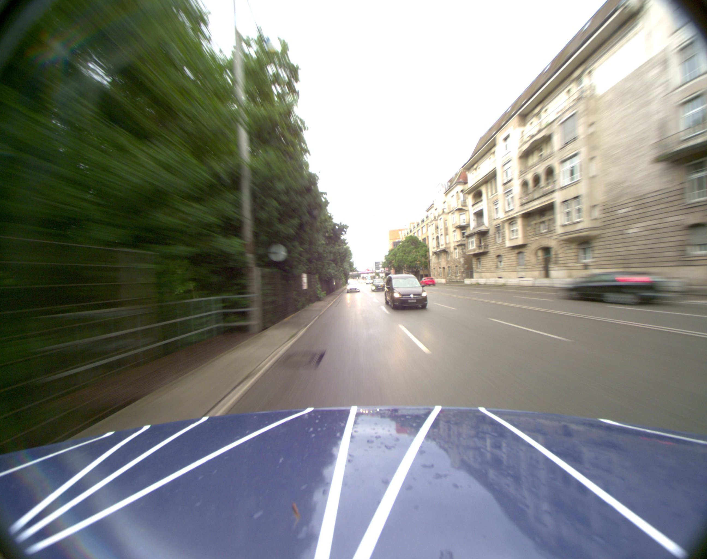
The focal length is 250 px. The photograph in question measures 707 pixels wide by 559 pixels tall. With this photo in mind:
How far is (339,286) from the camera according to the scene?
46.8 metres

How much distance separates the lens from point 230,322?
7.80 metres

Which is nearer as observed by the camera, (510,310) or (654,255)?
(510,310)

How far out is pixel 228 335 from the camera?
8649 millimetres

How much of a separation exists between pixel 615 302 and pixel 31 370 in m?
16.9

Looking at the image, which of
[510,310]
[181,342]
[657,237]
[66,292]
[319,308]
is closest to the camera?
[66,292]

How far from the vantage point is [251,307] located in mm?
8159

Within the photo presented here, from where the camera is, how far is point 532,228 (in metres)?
26.9

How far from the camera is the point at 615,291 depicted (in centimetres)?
1053

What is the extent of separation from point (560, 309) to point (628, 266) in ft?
42.8

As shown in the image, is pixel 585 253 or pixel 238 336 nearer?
pixel 238 336

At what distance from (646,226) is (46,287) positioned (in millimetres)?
27078

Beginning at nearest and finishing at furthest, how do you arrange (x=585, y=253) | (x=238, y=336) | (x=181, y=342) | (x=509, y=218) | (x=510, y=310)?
1. (x=181, y=342)
2. (x=238, y=336)
3. (x=510, y=310)
4. (x=585, y=253)
5. (x=509, y=218)

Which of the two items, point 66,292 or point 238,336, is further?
point 238,336

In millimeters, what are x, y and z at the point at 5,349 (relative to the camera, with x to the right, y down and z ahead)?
(-4031, 777, 2862)

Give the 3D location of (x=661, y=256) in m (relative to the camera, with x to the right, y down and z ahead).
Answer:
(19.43, -1.66, 15.74)

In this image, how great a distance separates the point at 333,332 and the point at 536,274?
27.4 m

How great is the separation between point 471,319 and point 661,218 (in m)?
17.0

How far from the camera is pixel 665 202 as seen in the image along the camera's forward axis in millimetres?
15340

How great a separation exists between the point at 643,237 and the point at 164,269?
26.0 meters

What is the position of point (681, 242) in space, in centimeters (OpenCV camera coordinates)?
(1932, -233, 1467)

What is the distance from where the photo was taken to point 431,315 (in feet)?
35.5

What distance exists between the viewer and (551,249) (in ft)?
82.4
